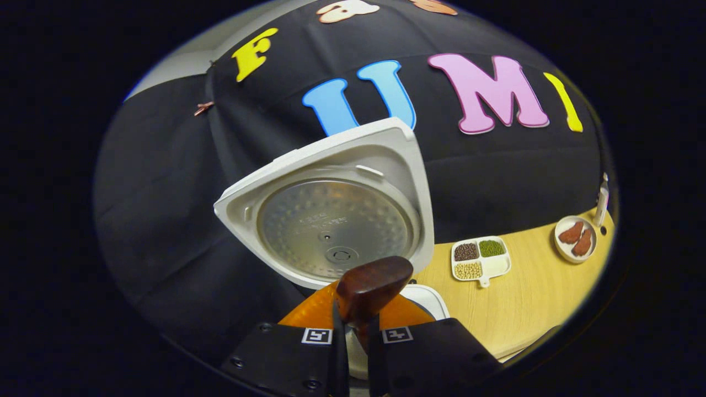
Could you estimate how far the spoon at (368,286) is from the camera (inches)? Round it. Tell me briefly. Estimated at 3 inches.
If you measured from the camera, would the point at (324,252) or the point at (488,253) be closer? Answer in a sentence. The point at (324,252) is the nearer one.
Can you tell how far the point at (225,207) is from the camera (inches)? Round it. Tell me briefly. Depth: 7 inches.
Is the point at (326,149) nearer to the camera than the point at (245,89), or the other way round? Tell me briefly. Going with the point at (326,149).
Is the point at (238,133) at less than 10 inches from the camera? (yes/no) no
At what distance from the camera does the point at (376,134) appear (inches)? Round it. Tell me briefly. Roughly 5 inches.
